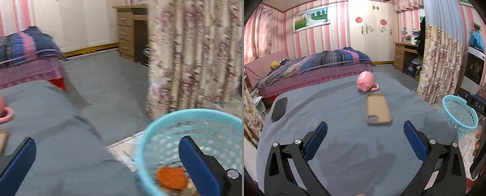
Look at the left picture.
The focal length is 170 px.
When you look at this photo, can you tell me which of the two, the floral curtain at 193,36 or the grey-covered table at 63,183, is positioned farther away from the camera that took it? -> the floral curtain
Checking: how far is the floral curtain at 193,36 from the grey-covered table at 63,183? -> approx. 88.0 cm
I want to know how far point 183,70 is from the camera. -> approx. 90.5 cm
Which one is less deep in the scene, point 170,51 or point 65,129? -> point 65,129
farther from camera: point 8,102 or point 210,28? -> point 210,28
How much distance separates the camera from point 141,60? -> approx. 216.6 cm
